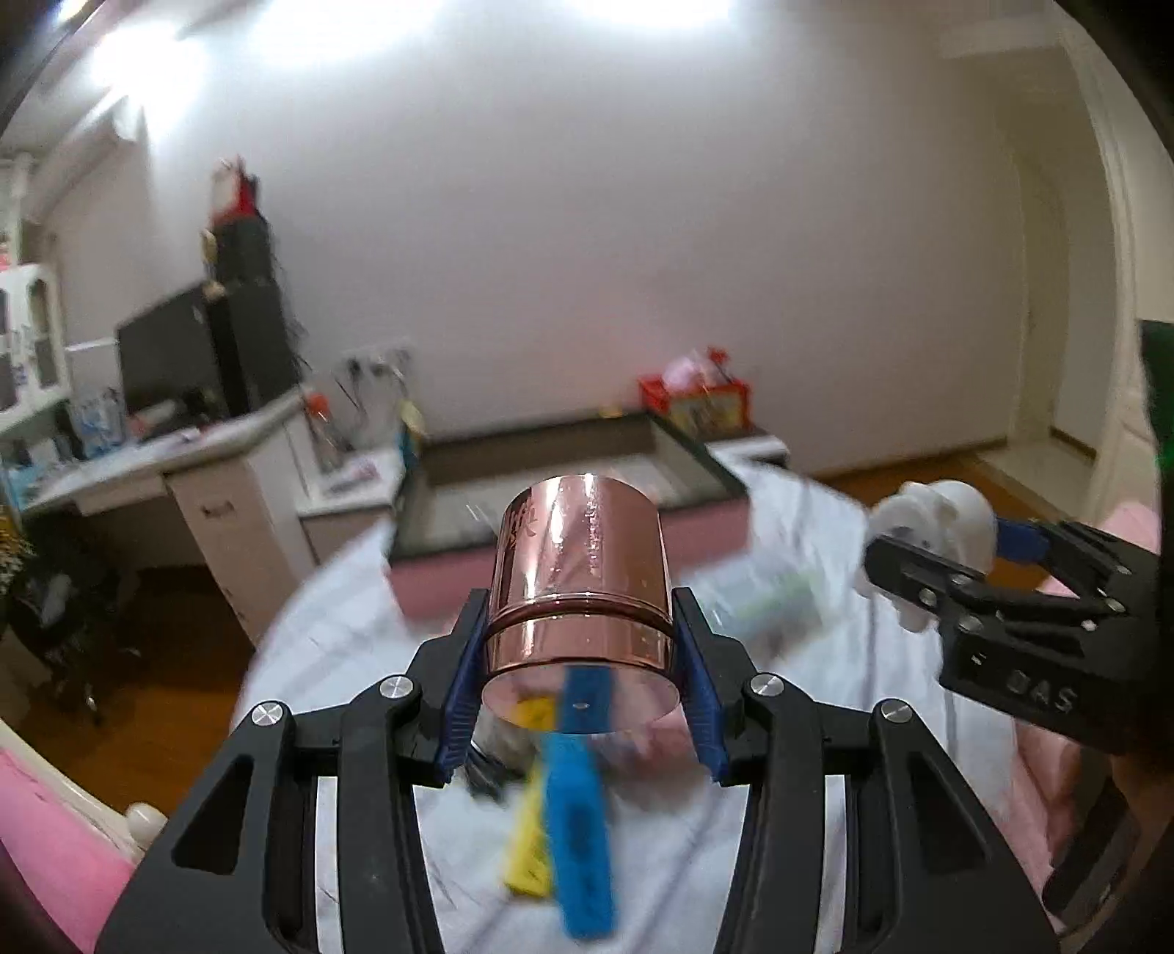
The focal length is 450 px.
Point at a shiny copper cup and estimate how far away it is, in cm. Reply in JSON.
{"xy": [580, 574], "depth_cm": 9.3}
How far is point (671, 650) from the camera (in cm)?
9.0
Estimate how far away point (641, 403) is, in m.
1.519
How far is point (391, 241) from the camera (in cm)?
116.9
